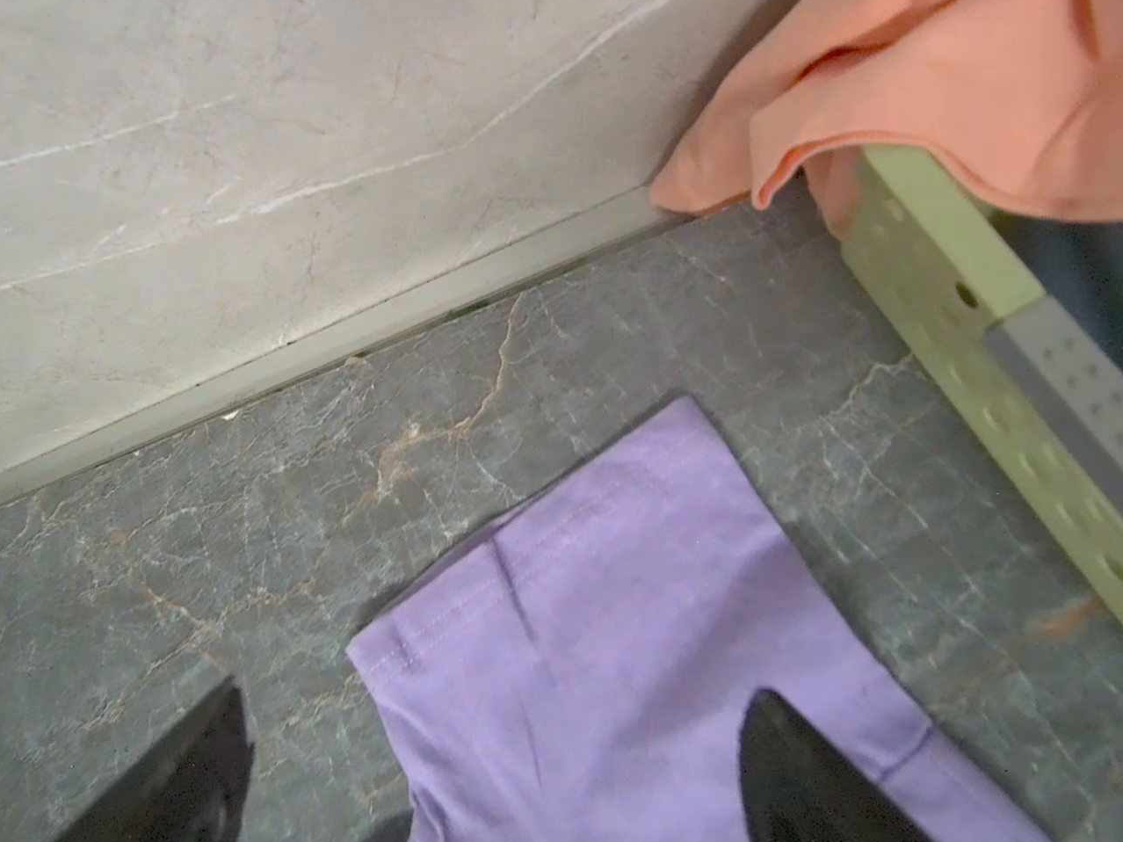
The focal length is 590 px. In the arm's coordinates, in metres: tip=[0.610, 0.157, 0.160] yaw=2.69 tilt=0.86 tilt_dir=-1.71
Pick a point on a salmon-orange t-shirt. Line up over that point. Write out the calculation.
Salmon-orange t-shirt: pixel (1060, 32)
Spot straight below the gripper: (619, 648)
Gap right in the image ≈ 0.127 m
Gap up in the image ≈ 0.133 m
Image right, in the arm's axes = (cos(yaw), sin(yaw)) = (cos(2.69), sin(2.69)) = (-0.900, 0.436)
Image up, in the arm's axes = (-sin(yaw), cos(yaw)) = (-0.436, -0.900)
Move = gap right × image right + gap up × image up = 0.127 × (-0.900, 0.436) + 0.133 × (-0.436, -0.900) = (-0.172, -0.064) m
Goal = tip + move = (0.610, 0.157) + (-0.172, -0.064) = (0.438, 0.093) m
Length of the move = √((-0.172)² + (-0.064)²) = 0.184 m
Lined up already (within 0.02 m)? 0.184 ≥ 0.02, so no
